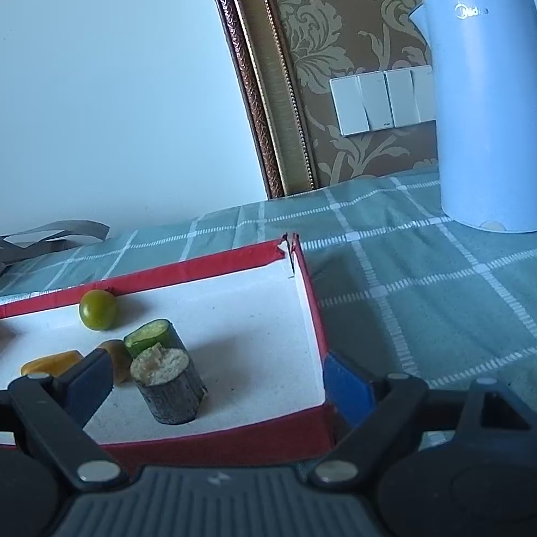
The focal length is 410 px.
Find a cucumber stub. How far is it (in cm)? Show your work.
Location: (161, 372)
Edges: (143, 397), (194, 371)
Size in the image = sqrt((194 - 143)^2 + (397 - 371)^2) = 57 px
True size ≈ 3.2 cm
Distance = focal length * true size / size in the image = 410 * 3.2 / 57 = 23.0 cm
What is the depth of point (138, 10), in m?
0.587
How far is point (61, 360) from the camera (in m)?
0.251
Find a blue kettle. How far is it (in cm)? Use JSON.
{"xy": [511, 152], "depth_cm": 27.3}
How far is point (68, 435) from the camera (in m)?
0.066
